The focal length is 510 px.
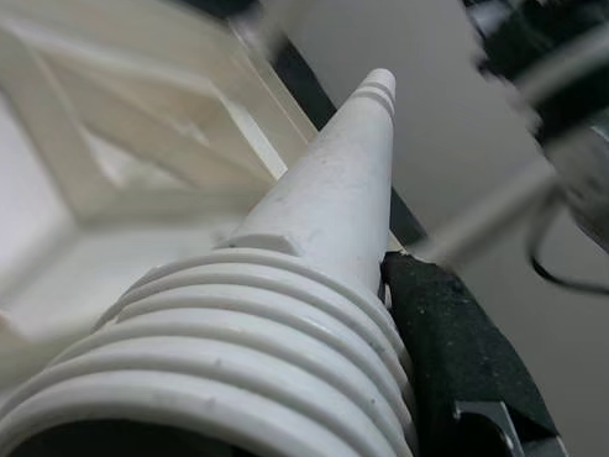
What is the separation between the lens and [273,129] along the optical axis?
0.518 metres

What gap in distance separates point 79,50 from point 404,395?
0.352m

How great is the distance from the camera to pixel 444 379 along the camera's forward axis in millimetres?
62

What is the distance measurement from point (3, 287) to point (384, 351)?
0.196 metres

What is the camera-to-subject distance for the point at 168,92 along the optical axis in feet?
1.296

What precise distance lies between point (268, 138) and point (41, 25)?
22.8cm

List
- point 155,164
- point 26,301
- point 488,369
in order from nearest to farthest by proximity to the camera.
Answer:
point 488,369
point 26,301
point 155,164

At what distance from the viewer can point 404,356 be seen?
66 millimetres

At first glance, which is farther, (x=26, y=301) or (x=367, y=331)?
(x=26, y=301)

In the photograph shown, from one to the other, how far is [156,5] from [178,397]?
453 millimetres

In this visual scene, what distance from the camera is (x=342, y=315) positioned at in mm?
64

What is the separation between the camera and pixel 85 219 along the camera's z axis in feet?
0.877

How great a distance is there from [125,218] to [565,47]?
9.75 inches

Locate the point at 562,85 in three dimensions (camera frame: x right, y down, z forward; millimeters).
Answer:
(129, -71, 244)

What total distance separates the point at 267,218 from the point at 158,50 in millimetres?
404

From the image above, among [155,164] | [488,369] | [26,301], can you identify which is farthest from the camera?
[155,164]

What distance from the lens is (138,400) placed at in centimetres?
7.2

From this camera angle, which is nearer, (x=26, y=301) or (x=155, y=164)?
(x=26, y=301)

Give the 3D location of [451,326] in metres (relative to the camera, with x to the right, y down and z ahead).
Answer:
(0.020, 0.014, 0.068)

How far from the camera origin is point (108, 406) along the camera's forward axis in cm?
7.2

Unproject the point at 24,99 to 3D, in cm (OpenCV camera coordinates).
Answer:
(-15.1, -7.0, 27.9)

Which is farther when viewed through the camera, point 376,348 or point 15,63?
point 15,63

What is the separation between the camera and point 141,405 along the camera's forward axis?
0.072 m
